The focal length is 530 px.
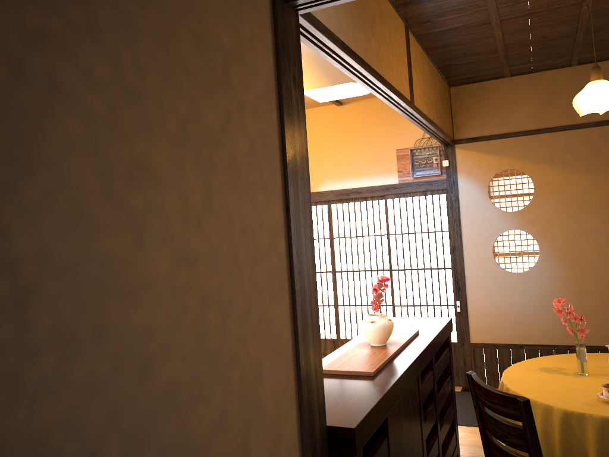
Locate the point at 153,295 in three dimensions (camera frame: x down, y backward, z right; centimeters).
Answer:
(17, -111, -32)

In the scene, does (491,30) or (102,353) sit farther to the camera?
(491,30)

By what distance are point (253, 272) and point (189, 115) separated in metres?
0.48

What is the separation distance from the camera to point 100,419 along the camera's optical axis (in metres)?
0.96

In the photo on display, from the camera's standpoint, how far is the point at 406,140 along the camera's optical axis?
5.56m

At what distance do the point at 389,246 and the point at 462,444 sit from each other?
2212 mm

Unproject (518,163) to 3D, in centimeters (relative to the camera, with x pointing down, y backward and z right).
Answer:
(-48, -511, 207)

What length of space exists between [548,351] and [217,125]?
15.3ft

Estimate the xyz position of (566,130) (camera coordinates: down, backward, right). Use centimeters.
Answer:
(-77, -494, 245)

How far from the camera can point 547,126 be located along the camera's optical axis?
5010 mm

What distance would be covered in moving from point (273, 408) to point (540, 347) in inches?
167

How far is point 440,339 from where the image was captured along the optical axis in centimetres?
334

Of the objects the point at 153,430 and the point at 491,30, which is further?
the point at 491,30

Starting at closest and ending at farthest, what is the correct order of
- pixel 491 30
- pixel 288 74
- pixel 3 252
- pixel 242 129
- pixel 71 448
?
pixel 3 252 < pixel 71 448 < pixel 242 129 < pixel 288 74 < pixel 491 30

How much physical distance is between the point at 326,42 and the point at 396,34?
1.34 m

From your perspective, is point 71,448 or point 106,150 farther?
point 106,150

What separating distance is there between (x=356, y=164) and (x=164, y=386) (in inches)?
190

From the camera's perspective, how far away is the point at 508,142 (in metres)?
5.15

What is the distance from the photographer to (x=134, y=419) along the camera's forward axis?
103 centimetres

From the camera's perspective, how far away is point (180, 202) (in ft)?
4.00

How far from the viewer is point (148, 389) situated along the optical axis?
1.08 metres

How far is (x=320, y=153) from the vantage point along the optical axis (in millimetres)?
5963

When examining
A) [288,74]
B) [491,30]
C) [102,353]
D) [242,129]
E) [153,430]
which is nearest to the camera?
[102,353]
